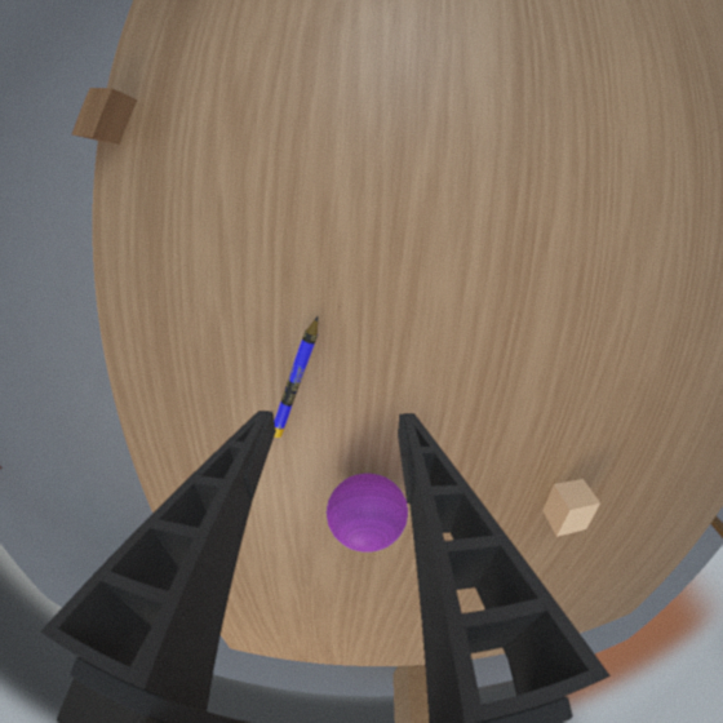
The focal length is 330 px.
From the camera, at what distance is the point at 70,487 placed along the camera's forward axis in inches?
47.97

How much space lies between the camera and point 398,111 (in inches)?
6.83

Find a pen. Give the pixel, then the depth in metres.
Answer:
[296, 377], 0.233 metres

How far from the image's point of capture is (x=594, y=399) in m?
0.25

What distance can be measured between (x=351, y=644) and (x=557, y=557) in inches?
15.06

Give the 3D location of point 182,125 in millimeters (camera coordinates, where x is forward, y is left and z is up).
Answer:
(173, 131, 172)

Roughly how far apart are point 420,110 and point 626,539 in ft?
1.97

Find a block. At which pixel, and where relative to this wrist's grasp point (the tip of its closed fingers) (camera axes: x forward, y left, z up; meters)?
[103, 115], offset (0.004, 0.176, 0.204)

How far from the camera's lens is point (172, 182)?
189 millimetres

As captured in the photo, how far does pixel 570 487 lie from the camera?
27.6cm

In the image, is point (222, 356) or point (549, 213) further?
point (222, 356)

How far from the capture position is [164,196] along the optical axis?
193 millimetres

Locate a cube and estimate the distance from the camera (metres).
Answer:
(571, 506), 0.252 metres

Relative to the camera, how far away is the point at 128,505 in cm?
121.4

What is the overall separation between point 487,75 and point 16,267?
1671 millimetres

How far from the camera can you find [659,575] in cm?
42.3

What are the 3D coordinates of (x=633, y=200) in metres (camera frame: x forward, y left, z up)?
(0.184, -0.224, 0.132)

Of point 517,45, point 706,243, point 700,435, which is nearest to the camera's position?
point 517,45

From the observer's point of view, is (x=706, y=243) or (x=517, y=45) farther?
(x=706, y=243)

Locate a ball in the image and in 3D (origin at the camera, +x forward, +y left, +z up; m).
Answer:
(367, 513), at (0.220, -0.004, -0.109)

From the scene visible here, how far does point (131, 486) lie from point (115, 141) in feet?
4.91
